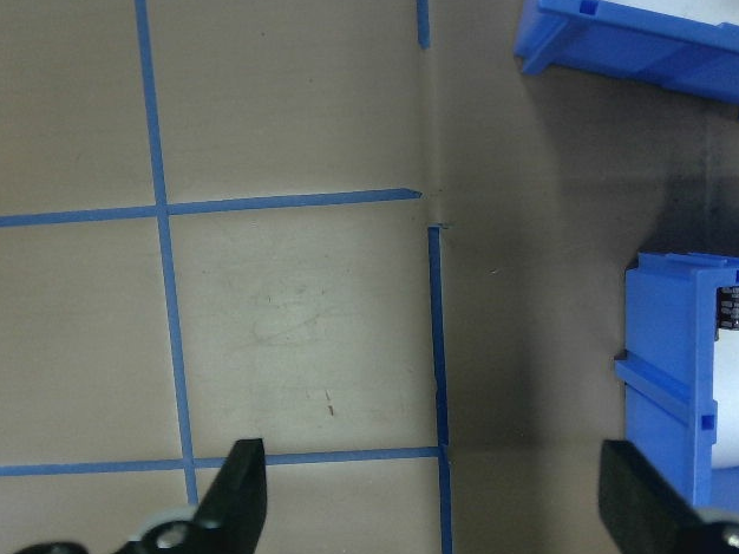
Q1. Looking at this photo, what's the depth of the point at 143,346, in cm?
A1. about 50.4 cm

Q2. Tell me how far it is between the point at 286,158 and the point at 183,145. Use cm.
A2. about 9.1 cm

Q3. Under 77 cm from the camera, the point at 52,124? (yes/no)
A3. yes

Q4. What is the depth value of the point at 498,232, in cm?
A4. about 47.7 cm

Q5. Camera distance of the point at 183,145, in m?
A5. about 0.481 m

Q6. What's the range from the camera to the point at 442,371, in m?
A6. about 0.494 m

